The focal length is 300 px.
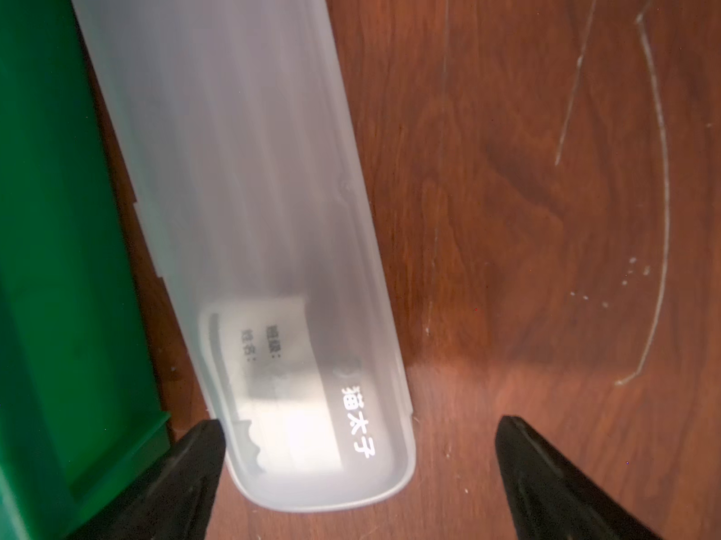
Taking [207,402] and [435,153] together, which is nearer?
[435,153]

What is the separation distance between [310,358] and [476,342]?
0.212 ft

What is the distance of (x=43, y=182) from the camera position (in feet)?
0.300

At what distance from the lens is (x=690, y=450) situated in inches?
4.61

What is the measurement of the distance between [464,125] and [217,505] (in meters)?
0.184

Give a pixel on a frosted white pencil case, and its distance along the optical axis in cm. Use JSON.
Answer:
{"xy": [262, 210], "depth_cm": 11.1}

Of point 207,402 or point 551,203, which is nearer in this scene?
point 551,203

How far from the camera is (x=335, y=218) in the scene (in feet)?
0.364

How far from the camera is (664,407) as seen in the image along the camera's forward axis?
0.376 ft

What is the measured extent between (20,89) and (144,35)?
3.8cm

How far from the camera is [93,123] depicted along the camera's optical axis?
10.9 cm

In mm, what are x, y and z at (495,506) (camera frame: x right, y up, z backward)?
(58, -95, -130)

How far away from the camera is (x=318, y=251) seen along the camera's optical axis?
0.373 feet

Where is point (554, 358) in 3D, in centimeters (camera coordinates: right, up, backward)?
(7.4, -3.1, -11.5)

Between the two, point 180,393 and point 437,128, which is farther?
point 180,393

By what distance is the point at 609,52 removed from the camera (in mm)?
93

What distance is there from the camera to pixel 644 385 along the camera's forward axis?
0.373 feet

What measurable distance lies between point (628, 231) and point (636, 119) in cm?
3.4
